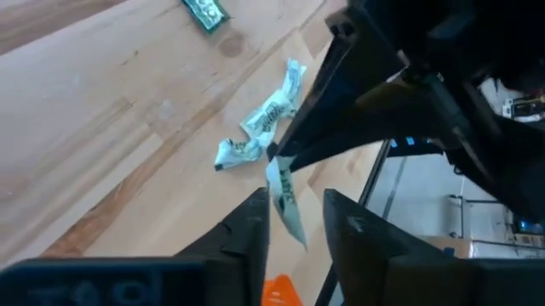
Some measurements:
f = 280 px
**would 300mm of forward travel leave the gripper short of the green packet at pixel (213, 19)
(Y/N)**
N

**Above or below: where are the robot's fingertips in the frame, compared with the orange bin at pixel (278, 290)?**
above

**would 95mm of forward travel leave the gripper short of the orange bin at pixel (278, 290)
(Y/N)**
N

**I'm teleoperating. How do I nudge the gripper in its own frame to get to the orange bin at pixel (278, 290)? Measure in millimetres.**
7mm left; 94mm down; 47mm forward

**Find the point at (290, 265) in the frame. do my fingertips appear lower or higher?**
higher

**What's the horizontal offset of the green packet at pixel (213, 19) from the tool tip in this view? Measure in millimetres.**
61mm left

